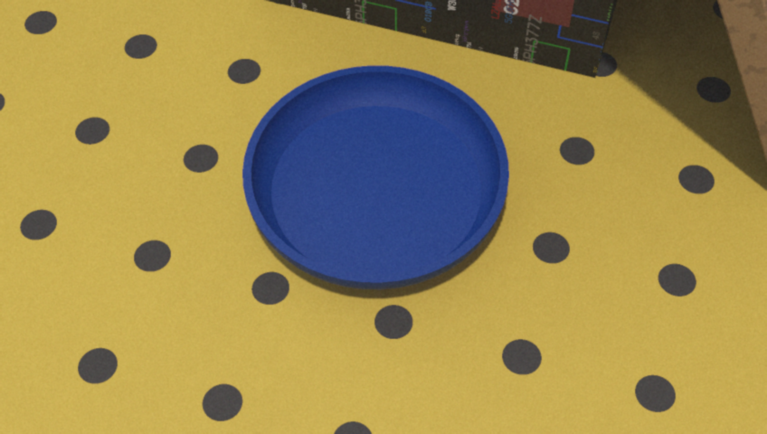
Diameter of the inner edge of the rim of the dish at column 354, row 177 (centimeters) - 6 cm
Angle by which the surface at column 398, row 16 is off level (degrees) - 90 deg
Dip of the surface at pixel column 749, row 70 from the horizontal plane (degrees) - 90 deg
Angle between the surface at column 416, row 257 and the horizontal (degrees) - 0 deg
